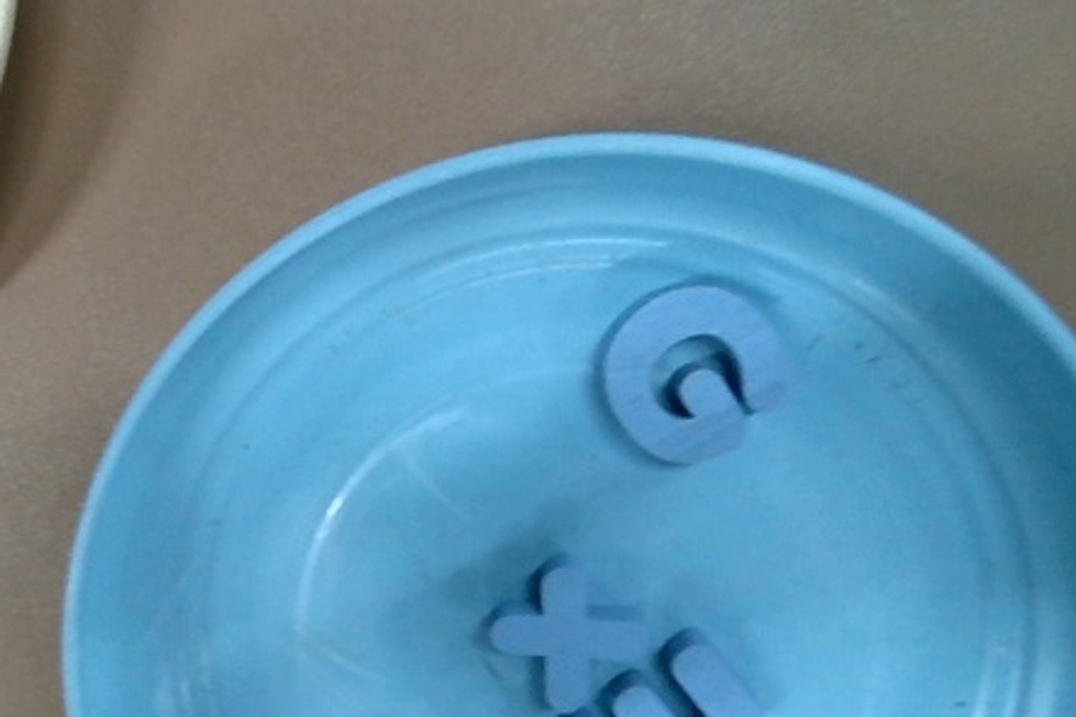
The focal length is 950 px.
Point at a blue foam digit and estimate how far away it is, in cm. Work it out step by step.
Location: (689, 423)
Endpoints: (628, 432), (754, 306)
Span in pixels = √((754 - 628)² + (432 - 306)²) = 178 px
True span ≈ 3.2 cm
Depth = focal length · true span / span in pixels = 950 · 3.2 / 178 = 17.1 cm
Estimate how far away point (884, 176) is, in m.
0.17
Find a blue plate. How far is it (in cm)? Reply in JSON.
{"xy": [928, 562], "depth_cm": 17.9}
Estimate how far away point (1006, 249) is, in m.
0.17
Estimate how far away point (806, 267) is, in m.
0.17
